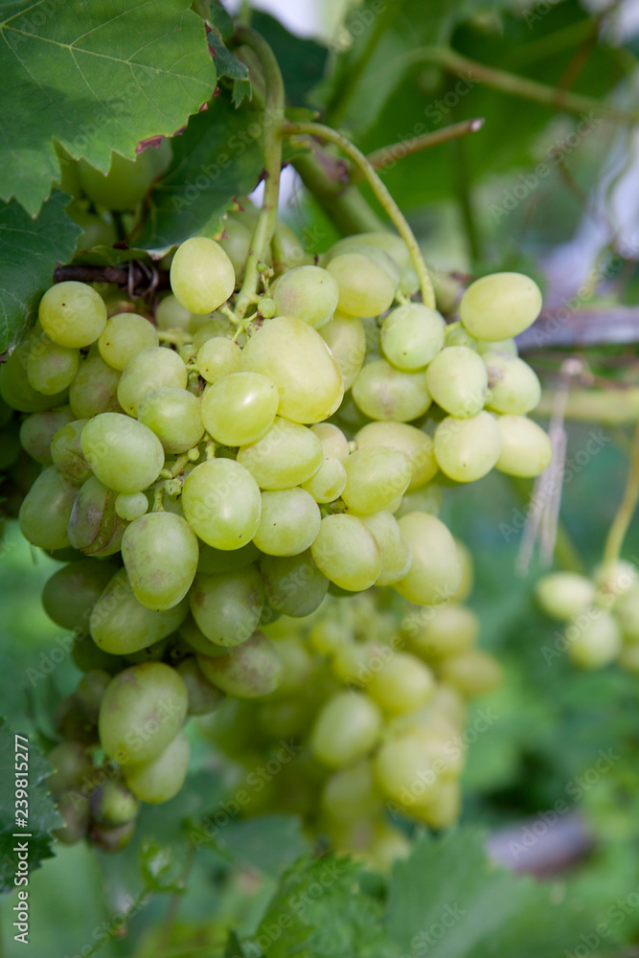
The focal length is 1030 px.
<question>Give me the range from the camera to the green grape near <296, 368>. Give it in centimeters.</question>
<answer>approx. 22.1 cm</answer>
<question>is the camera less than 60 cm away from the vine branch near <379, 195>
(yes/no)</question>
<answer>yes</answer>
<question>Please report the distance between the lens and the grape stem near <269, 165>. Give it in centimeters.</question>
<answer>approx. 24.2 cm</answer>
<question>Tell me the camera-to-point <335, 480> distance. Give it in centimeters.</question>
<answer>approx. 23.3 cm</answer>
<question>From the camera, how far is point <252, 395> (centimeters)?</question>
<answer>approx. 21.5 cm</answer>
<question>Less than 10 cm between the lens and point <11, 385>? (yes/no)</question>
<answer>no</answer>
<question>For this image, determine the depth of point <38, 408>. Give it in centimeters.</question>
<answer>approx. 24.9 cm</answer>
